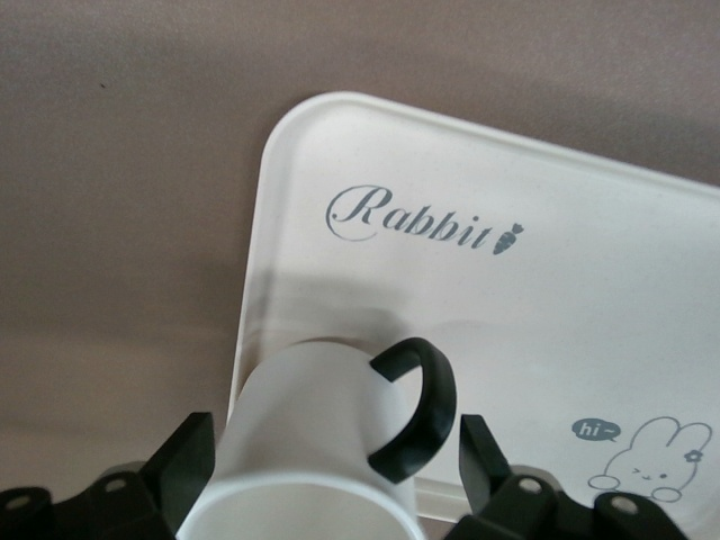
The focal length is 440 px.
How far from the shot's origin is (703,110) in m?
0.176

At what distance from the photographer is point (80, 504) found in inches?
4.10

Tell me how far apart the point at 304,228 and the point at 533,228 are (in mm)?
104

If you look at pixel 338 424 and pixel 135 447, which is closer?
pixel 338 424

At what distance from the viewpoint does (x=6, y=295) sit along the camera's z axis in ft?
0.727

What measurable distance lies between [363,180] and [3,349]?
8.57 inches

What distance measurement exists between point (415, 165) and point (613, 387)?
16.2 centimetres

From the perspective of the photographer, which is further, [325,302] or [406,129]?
[325,302]

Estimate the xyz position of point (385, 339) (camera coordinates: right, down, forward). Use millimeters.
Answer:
(11, 33, 224)

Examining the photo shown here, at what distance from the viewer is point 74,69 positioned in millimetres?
176

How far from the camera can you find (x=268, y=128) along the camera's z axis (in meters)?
0.184

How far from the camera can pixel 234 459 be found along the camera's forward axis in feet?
0.510

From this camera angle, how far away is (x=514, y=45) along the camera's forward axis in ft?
0.552

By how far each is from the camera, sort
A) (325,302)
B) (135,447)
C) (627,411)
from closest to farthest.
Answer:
(325,302)
(627,411)
(135,447)

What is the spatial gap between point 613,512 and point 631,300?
0.470 feet

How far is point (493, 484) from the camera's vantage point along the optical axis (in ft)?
0.380

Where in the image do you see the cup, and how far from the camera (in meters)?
[321,433], 0.161 meters

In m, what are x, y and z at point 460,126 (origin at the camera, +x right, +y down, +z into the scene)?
(0.040, -0.061, 0.179)
